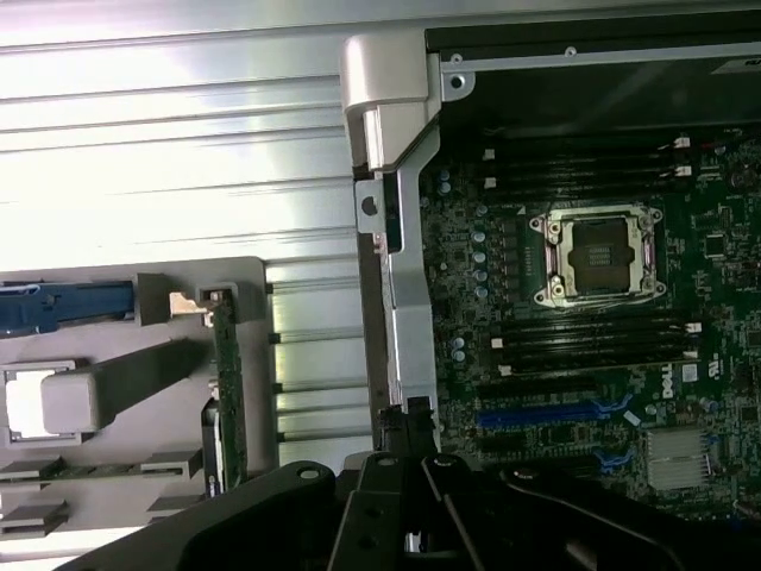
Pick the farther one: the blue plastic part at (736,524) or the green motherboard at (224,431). blue plastic part
